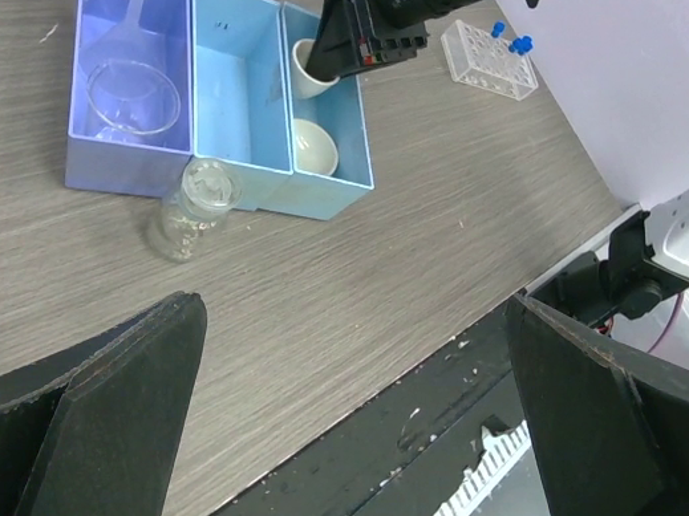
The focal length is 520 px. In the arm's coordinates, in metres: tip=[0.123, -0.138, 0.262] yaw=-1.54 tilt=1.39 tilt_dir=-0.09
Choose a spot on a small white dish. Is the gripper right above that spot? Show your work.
Small white dish: at (308, 68)
Where the gripper would land: (154, 418)
Offset right in the image ≈ 0.065 m
Offset up in the image ≈ 0.286 m
Image right, in the arm's axes = (cos(yaw), sin(yaw)) = (cos(-1.54), sin(-1.54)) = (0.031, -1.000)
Image up, in the arm's axes = (-sin(yaw), cos(yaw)) = (1.000, 0.031)
Move = offset right × image right + offset up × image up = 0.065 × (0.031, -1.000) + 0.286 × (1.000, 0.031) = (0.288, -0.056) m
Target = tip + move = (0.123, -0.138) + (0.288, -0.056) = (0.411, -0.194) m
Distance to move = √(0.288² + (-0.056)²) = 0.293 m
Lined up (within 0.02 m)? 0.293 ≥ 0.02, so no
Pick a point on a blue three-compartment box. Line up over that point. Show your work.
Blue three-compartment box: at (238, 78)
Where the gripper would land: (154, 418)
Offset right in the image ≈ 0.021 m
Offset up in the image ≈ 0.300 m
Image right, in the arm's axes = (cos(yaw), sin(yaw)) = (cos(-1.54), sin(-1.54)) = (0.031, -1.000)
Image up, in the arm's axes = (-sin(yaw), cos(yaw)) = (1.000, 0.031)
Move = offset right × image right + offset up × image up = 0.021 × (0.031, -1.000) + 0.300 × (1.000, 0.031) = (0.301, -0.012) m
Target = tip + move = (0.123, -0.138) + (0.301, -0.012) = (0.424, -0.150) m
Distance to move = √(0.301² + (-0.012)²) = 0.301 m
Lined up to begin with (within 0.02 m)? 0.301 ≥ 0.02, so no
